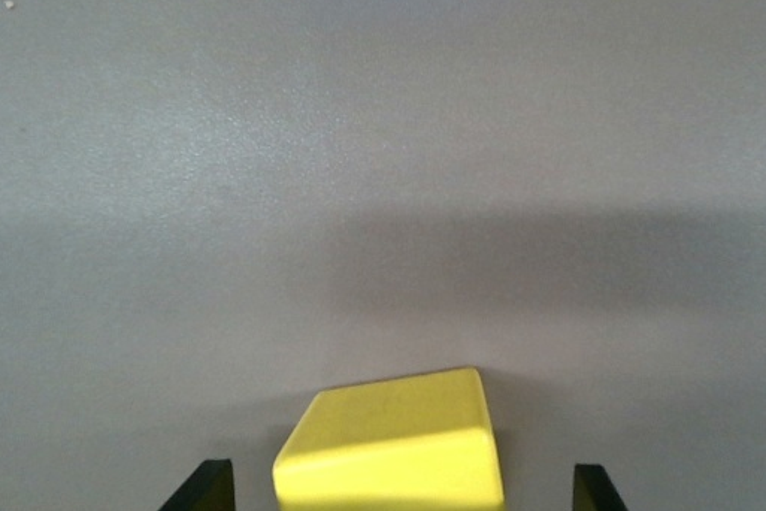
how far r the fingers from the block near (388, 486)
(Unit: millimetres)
40 millimetres
